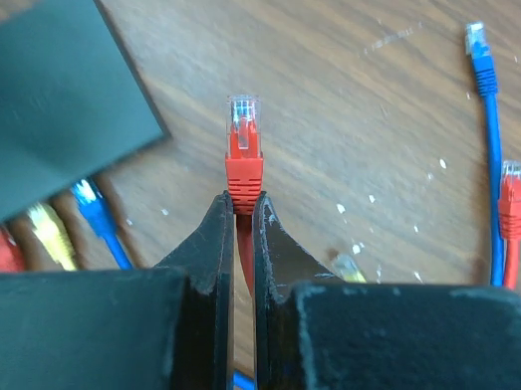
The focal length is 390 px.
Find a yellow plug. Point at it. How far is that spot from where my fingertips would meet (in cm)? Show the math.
Where the fingertips would meet: pixel (243, 204), depth ≈ 14.9 cm
Yellow plug: pixel (50, 230), depth ≈ 22.0 cm
Ahead = object depth - fingertip depth = 22.0 - 14.9 = 7.1 cm
Right of the fingertips ≈ -11.0 cm
Down from the fingertips ≈ 2.3 cm
Distance = sqrt(ahead^2 + right^2 + down^2) = sqrt(7.1^2 + (-11.0)^2 + 2.3^2) = 13.3 cm
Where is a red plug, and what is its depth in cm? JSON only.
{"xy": [5, 255], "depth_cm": 21.9}
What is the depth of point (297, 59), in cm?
23.8
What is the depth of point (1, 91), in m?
0.213
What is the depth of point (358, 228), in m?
0.234
